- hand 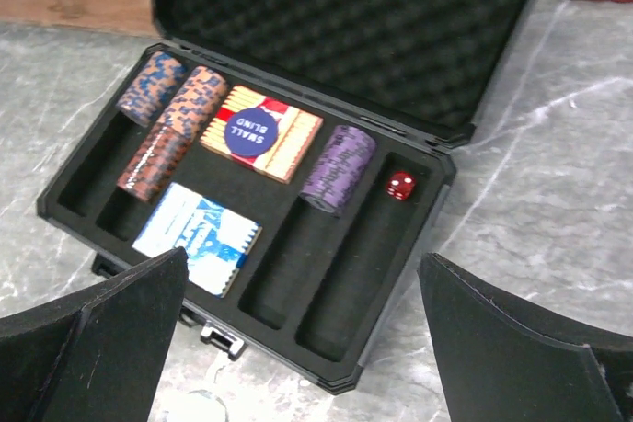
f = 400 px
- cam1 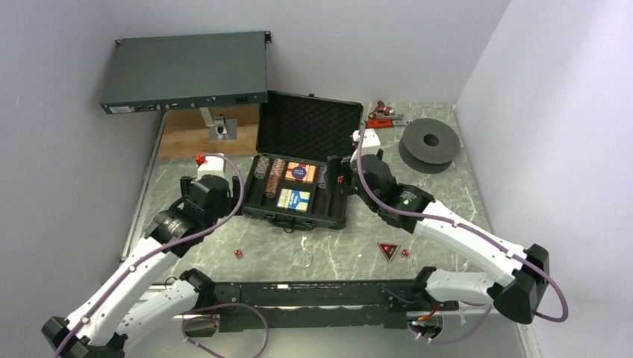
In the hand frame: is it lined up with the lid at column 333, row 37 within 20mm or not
No
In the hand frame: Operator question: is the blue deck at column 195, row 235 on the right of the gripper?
No
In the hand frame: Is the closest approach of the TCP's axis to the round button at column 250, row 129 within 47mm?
No
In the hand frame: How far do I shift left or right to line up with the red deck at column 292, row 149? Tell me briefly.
Estimate: 16mm to the left.
